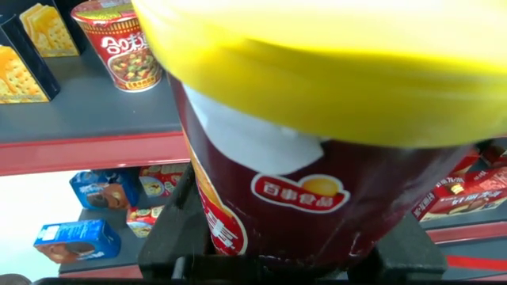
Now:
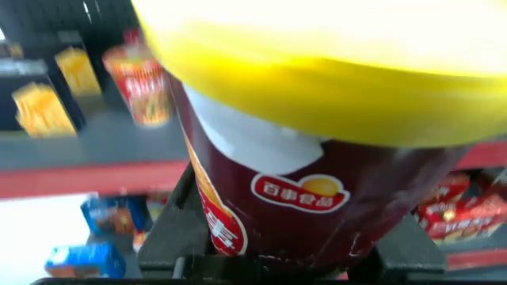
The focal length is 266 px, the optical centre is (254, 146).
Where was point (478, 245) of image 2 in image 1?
[484, 218]
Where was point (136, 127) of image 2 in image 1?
[118, 93]
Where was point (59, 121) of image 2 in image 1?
[27, 87]
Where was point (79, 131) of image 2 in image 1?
[53, 100]
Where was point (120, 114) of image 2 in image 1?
[100, 80]
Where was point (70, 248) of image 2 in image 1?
[61, 227]
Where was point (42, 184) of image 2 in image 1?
[10, 159]
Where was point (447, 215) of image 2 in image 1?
[454, 188]
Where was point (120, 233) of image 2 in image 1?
[113, 207]
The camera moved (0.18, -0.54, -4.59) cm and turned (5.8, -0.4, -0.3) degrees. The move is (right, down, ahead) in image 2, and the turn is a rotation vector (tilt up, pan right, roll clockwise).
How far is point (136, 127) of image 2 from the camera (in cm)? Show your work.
Same point in image 1: (118, 93)
Lens distortion: small
With the camera's turn undone = (118, 93) rotated by (-5.8, 0.4, 0.3) degrees = (123, 120)
Disparity in x = 123 - 136 = -13 px
Pixels from centre = 123 - 254 = -131 px
Depth = (focal length * move right - pixels from centre * move ahead) / disparity = (266 * 0.18 - (-131) * (-4.59)) / (-13) = (47.88 - 601.29) / (-13) = -553.41 / (-13) = 42.6 cm
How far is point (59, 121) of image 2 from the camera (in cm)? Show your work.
Same point in image 1: (27, 87)
Lens distortion: small
With the camera's turn undone = (27, 87) rotated by (-5.8, 0.4, 0.3) degrees = (34, 114)
Disparity in x = 34 - 59 = -25 px
Pixels from centre = 34 - 254 = -220 px
Depth = (focal length * move right - pixels from centre * move ahead) / disparity = (266 * 0.18 - (-220) * (-4.59)) / (-25) = (47.88 - 1009.8) / (-25) = -961.92 / (-25) = 38.5 cm
